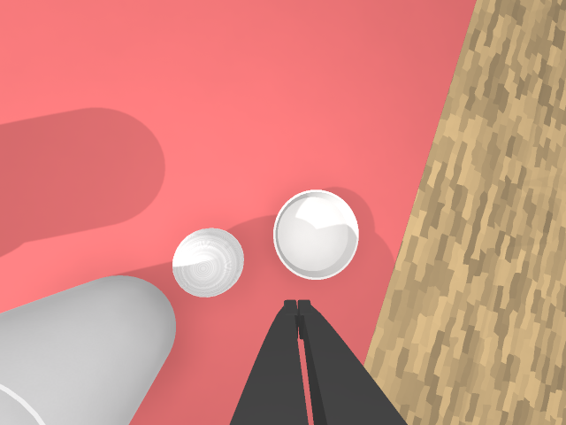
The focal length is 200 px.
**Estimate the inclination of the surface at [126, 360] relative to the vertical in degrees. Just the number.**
0

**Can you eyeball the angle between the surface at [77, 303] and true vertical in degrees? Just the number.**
1

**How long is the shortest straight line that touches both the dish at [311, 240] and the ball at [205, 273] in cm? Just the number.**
3

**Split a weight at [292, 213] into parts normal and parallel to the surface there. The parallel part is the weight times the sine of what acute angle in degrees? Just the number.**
0

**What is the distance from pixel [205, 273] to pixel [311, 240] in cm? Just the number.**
11

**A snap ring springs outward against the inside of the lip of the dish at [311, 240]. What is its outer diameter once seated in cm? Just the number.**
9

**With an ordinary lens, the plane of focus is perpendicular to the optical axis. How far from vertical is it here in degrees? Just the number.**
79

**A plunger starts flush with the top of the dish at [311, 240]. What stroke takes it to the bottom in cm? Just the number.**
1

